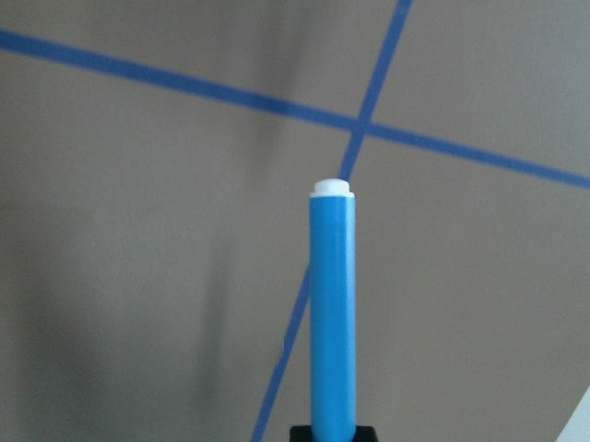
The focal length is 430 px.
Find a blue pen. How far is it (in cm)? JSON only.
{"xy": [333, 200], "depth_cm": 13.7}
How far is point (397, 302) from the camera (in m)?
0.396
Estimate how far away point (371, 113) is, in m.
0.298
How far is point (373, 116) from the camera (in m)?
0.300
